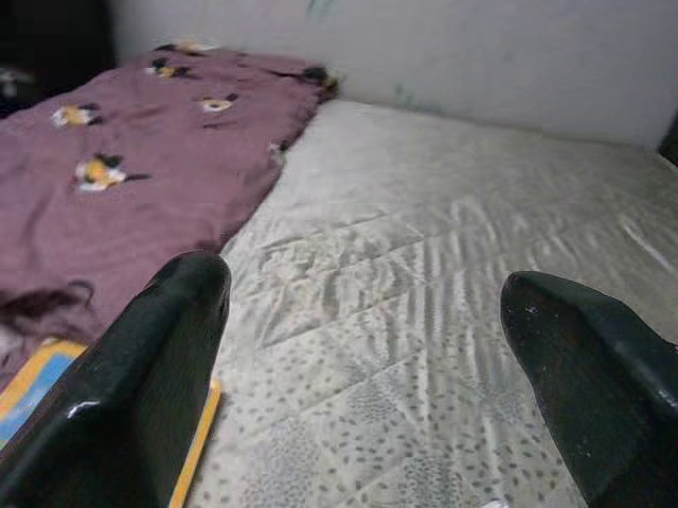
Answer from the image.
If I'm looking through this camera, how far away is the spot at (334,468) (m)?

The spot at (334,468) is at a depth of 0.414 meters.

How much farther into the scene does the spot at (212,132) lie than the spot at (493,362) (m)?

Relative to the spot at (493,362), the spot at (212,132) is further back by 0.420 meters.

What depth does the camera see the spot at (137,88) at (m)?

Looking through the camera, the spot at (137,88) is about 1.129 meters away.

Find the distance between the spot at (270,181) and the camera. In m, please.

From the lens, the spot at (270,181) is about 0.857 meters away.

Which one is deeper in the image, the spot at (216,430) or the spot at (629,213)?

As for the spot at (629,213) and the spot at (216,430), the farther away is the spot at (629,213).

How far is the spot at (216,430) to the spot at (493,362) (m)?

In the real scene, the spot at (216,430) and the spot at (493,362) are separated by 0.341 meters, point to point.

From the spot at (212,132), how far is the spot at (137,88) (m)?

The spot at (137,88) lies at a distance from the spot at (212,132) of about 0.336 meters.

